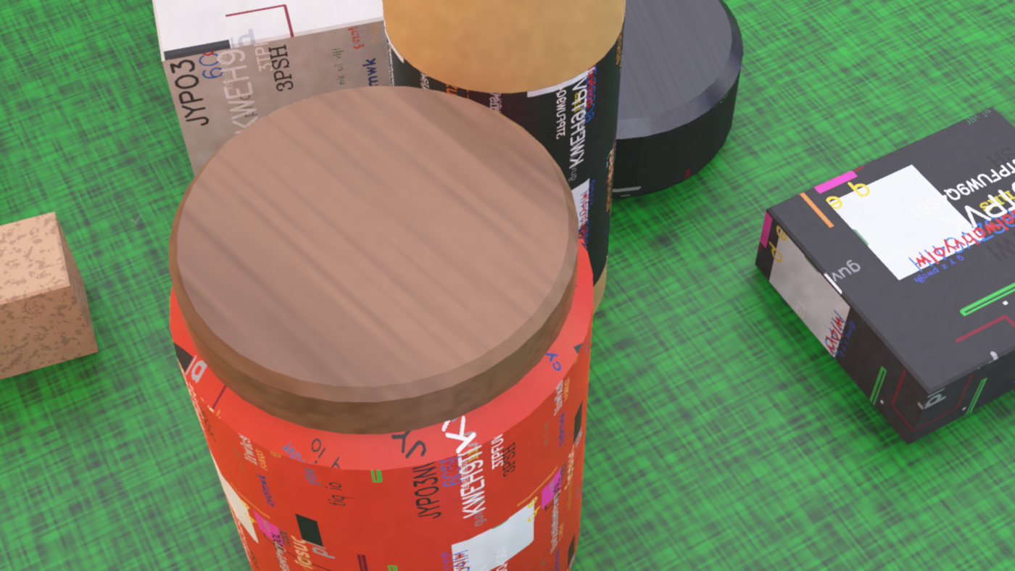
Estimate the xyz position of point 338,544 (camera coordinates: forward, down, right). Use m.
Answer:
(0.288, 0.053, -0.035)

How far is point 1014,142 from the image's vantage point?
1.368 ft

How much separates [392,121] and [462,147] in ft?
0.05

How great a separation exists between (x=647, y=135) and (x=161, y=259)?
153 millimetres

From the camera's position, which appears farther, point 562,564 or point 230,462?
point 562,564

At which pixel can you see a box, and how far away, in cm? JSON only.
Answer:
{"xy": [910, 272], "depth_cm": 38.8}

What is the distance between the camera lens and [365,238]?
10.61 inches

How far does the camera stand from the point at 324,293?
0.858ft

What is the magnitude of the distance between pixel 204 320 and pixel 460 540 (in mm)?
73

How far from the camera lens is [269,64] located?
39.8 centimetres

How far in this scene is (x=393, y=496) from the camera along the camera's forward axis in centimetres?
26.9

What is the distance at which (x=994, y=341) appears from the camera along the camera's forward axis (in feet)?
1.22

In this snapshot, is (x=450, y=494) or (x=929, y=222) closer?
(x=450, y=494)

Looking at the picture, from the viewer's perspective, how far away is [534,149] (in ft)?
0.93

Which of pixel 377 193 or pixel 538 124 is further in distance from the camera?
pixel 538 124

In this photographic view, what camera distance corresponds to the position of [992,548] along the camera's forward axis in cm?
36.6

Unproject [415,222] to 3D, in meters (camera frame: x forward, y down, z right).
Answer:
(0.272, -0.012, -0.018)

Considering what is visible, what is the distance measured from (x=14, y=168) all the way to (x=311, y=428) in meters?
0.24
